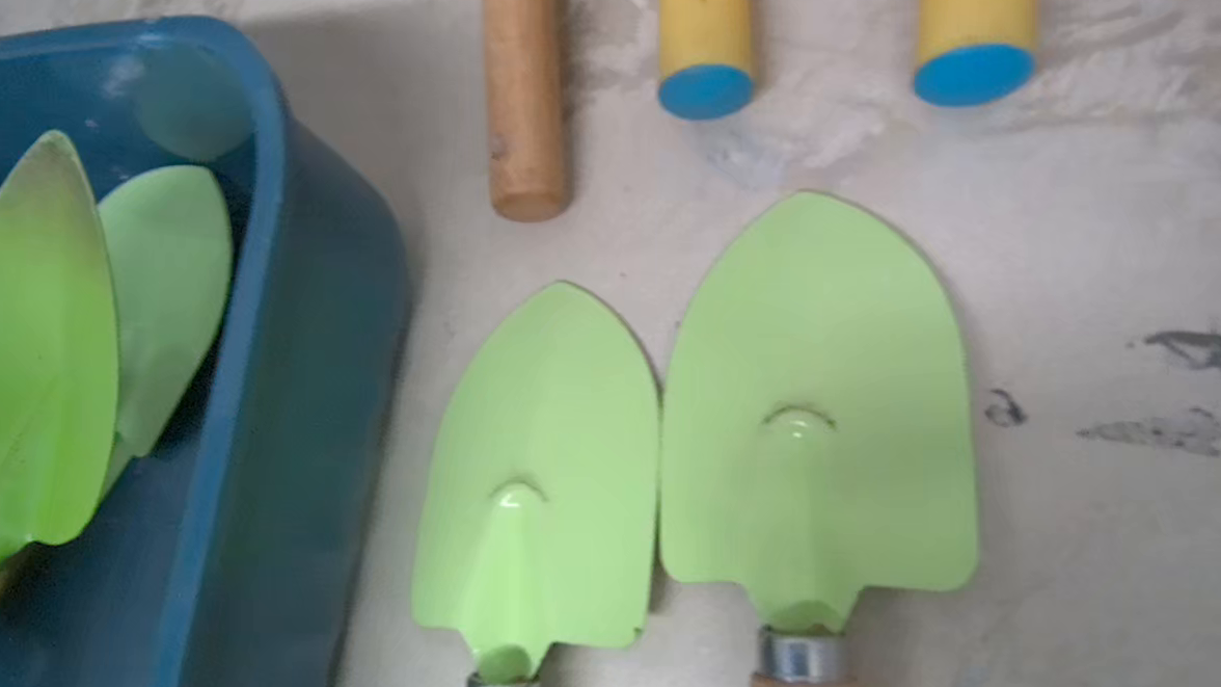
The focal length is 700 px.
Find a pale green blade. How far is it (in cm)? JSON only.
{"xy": [821, 466], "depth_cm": 15.9}
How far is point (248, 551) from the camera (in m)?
0.163
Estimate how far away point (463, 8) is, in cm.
24.3
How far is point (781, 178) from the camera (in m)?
0.189
